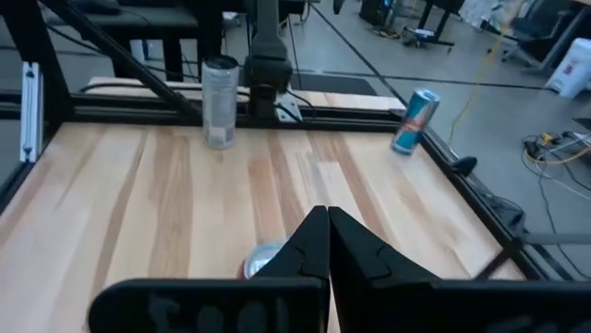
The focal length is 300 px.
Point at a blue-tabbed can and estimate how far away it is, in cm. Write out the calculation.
Pixel: (423, 103)
Edges: (399, 152), (430, 90)
Size in the image = √((430 − 399)² + (152 − 90)²) = 69 px
True size ≈ 13.5 cm
Distance = focal length × true size ÷ size in the image = 300 × 13.5 ÷ 69 = 58.7 cm
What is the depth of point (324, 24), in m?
4.411
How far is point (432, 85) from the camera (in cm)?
334.8
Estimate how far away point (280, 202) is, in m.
0.480
